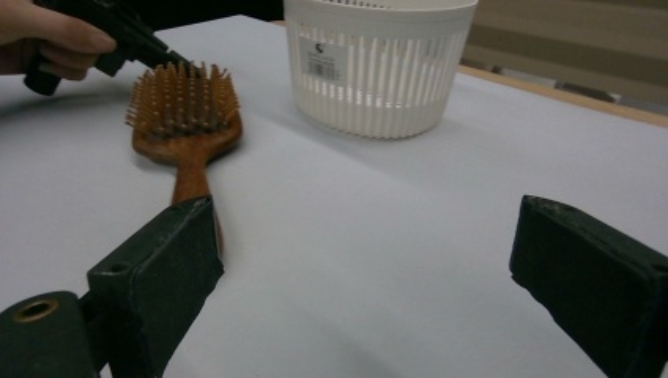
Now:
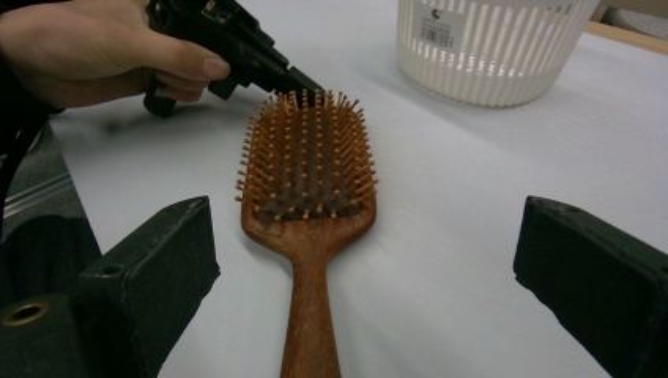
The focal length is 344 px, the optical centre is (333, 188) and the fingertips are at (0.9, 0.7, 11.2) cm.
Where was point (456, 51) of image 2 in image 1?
[343, 84]
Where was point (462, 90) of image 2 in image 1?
[354, 123]
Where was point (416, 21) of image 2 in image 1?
[303, 57]
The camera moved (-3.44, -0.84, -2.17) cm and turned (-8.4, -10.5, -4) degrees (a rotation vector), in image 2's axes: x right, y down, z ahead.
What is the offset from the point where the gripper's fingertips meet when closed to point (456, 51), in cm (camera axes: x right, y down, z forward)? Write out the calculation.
Match in image 1: (343, 84)
Lens distortion: small
With the camera's turn undone = (343, 84) rotated by (8.4, 10.5, 4) degrees = (420, 26)
Disparity in x = 420 - 456 = -36 px
Pixels from centre = 420 - 333 = 87 px
Depth = (focal length · move right - pixels from centre · move ahead) / disparity = (344 · (-3.44) - 87 · (-2.17)) / (-36) = (-1183.36 - (-188.79)) / (-36) = -994.57 / (-36) = 27.6 cm
Right of the camera ≈ 9.9 cm
Down from the camera ≈ -11.1 cm
Offset = (right, down, depth) - fingertips = (9.9, -11.1, 27.6) - (0.9, 0.7, 11.2) = (9.0, -11.8, 16.4) cm
If I closed now, would that point be between the fingertips? no
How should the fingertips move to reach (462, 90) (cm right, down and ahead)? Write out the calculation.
Match in image 1: (354, 123)
Lens distortion: small
With the camera's turn undone = (354, 123) rotated by (8.4, 10.5, 4) degrees = (428, 70)
Disparity in x = 428 - 462 = -34 px
Pixels from centre = 428 - 333 = 95 px
Depth = (focal length · move right - pixels from centre · move ahead) / disparity = (344 · (-3.44) - 95 · (-2.17)) / (-34) = (-1183.36 - (-206.15)) / (-34) = -977.21 / (-34) = 28.7 cm
Right of the camera = (x - centre x) · depth / focal length = (462 - 333) · 28.7 / 344 = 10.8 cm
Down from the camera = (y - centre y) · depth / focal length = (90 - 188) · 28.7 / 344 = -8.2 cm
Offset = (right, down, depth) - fingertips = (10.8, -8.2, 28.7) - (0.9, 0.7, 11.2) = (9.9, -8.9, 17.5) cm
If I closed now, would that point be between the fingertips? no
